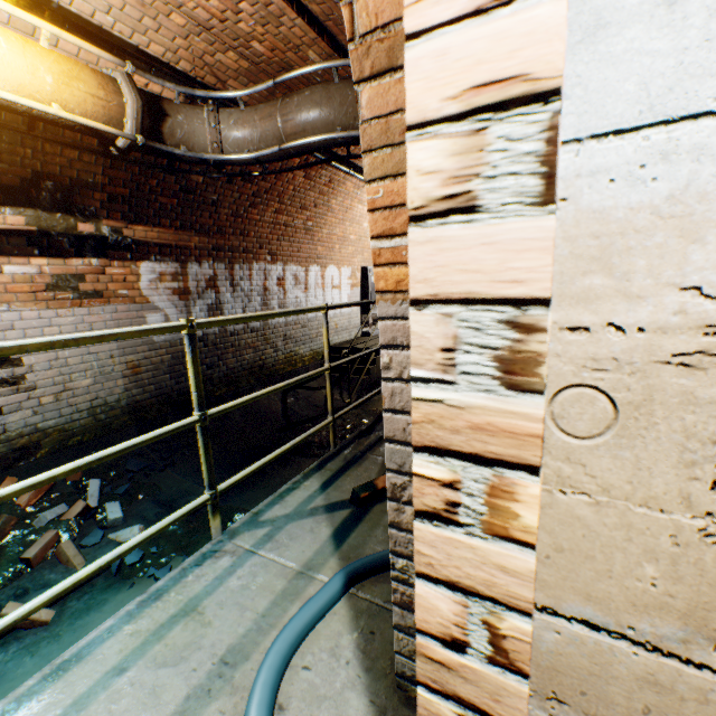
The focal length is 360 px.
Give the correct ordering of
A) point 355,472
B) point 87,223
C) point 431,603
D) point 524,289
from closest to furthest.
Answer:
point 524,289, point 431,603, point 355,472, point 87,223

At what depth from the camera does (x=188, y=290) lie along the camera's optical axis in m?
5.32

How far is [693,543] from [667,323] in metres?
0.41

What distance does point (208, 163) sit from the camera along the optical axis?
338cm

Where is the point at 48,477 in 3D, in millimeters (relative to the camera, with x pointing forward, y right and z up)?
(1345, -1162, -448)

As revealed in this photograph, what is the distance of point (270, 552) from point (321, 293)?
692cm

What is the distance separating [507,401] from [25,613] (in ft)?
6.08

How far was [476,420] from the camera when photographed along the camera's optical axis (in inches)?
19.7

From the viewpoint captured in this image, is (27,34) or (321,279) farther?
(321,279)

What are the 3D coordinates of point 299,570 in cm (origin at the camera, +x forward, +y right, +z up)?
(179, -29, -106)

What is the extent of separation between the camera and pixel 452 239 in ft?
1.54

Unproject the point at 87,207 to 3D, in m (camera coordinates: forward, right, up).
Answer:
(3.98, -3.00, 1.67)

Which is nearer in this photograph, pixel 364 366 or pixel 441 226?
pixel 441 226

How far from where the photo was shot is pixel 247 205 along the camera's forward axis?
5836 mm

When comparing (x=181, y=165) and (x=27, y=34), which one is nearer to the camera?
(x=27, y=34)

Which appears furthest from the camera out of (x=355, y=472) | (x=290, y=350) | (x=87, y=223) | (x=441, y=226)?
(x=290, y=350)

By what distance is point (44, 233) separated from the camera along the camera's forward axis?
12.2ft

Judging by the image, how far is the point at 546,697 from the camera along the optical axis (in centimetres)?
86

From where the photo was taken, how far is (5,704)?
125 centimetres

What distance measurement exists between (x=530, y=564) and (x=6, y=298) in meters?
4.92

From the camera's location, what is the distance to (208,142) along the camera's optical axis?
3.19 m

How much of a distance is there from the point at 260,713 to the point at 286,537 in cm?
92

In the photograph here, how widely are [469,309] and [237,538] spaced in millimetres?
2079
